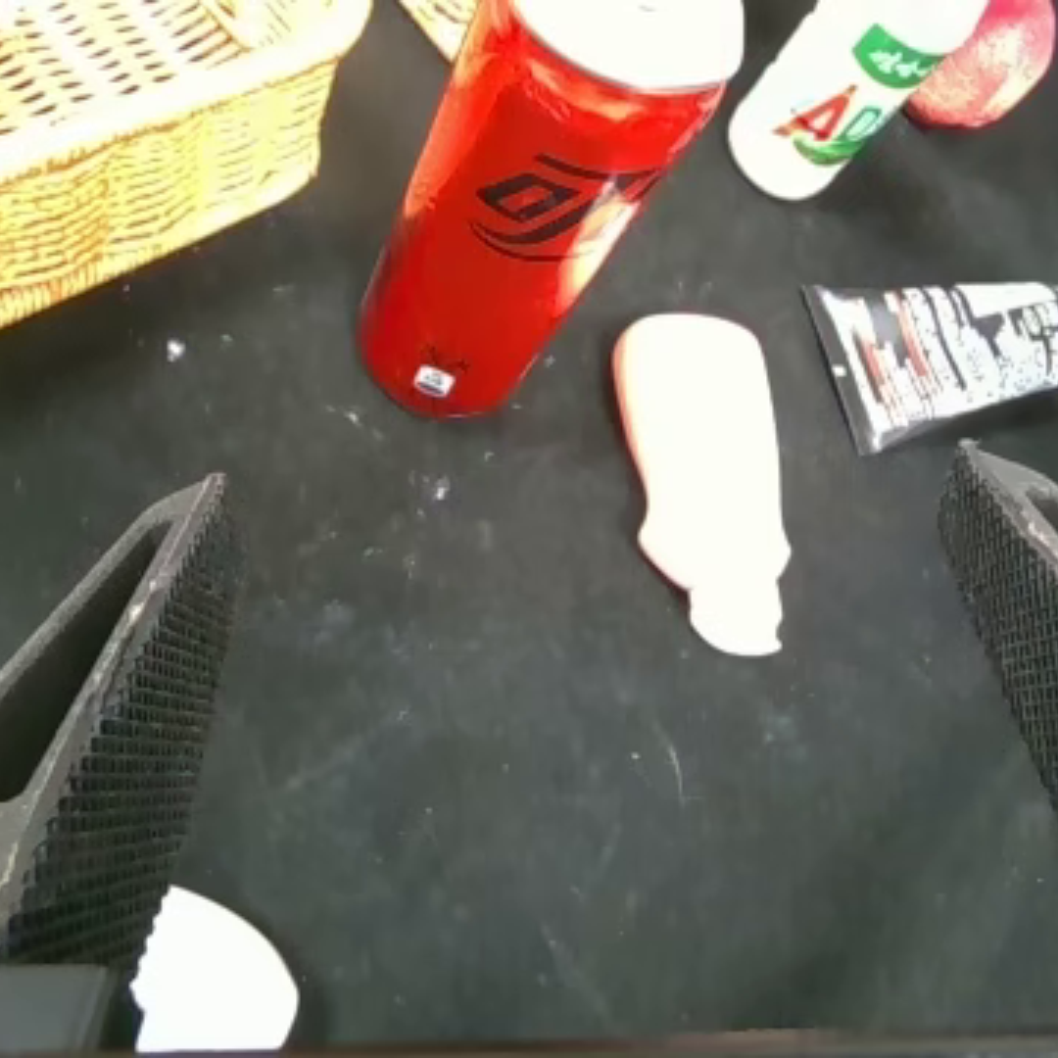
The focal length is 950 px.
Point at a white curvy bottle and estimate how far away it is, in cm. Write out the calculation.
Position in the image: (692, 368)
Opposite edges: (682, 314), (731, 655)
Span in the image = √((731 - 682)² + (655 - 314)²) = 345 px
Actual span ≈ 11.7 cm
Distance = focal length × actual span / span in the image = 950 × 11.7 / 345 = 32.2 cm
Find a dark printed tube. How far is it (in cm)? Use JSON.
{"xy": [938, 351], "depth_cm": 37.9}
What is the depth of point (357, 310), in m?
0.310
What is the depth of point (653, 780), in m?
0.287
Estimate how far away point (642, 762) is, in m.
0.288
